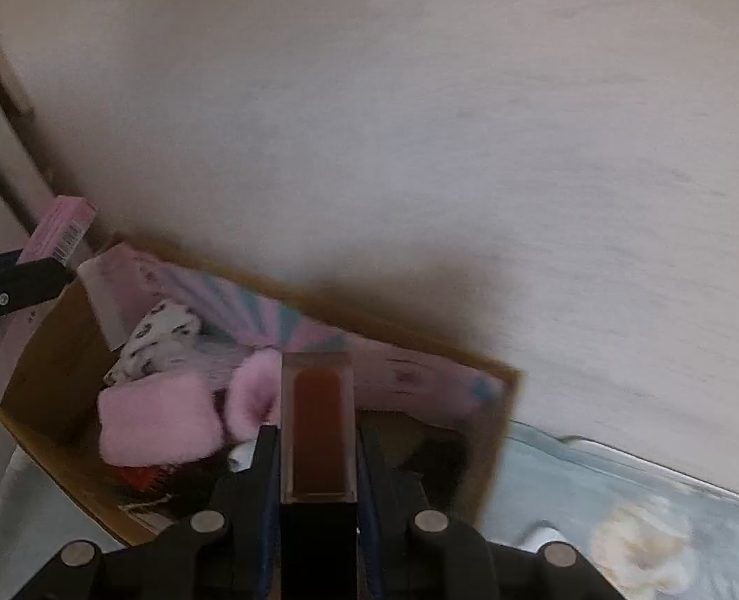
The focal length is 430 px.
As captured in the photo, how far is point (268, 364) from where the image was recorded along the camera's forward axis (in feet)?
0.859

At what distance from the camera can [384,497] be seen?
3.31 inches

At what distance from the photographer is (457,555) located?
0.211 feet

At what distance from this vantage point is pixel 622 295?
0.563 feet

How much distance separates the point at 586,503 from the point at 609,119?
24.2cm

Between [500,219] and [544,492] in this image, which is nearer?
[500,219]

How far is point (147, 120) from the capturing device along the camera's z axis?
21.6 centimetres

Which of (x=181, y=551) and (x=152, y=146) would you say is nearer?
(x=181, y=551)

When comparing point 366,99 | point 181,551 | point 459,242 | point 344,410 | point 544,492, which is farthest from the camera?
point 544,492

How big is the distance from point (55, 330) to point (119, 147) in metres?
0.143

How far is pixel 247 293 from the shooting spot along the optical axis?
0.878ft

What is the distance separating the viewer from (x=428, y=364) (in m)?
0.238

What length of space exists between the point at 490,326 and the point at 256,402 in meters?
0.144

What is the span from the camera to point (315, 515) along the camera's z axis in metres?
0.091

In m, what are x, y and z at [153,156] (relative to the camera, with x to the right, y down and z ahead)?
(-0.135, -0.094, 0.239)

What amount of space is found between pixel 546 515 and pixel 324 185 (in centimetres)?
24.6

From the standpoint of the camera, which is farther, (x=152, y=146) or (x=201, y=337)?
(x=201, y=337)

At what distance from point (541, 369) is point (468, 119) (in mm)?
152

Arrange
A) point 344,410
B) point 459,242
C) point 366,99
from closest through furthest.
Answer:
point 344,410, point 366,99, point 459,242

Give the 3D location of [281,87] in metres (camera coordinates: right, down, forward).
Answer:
(-0.036, -0.094, 0.170)

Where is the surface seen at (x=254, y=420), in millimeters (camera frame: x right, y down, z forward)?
(-67, 71, 241)

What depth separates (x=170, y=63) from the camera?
0.579 ft

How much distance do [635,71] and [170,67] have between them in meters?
0.204
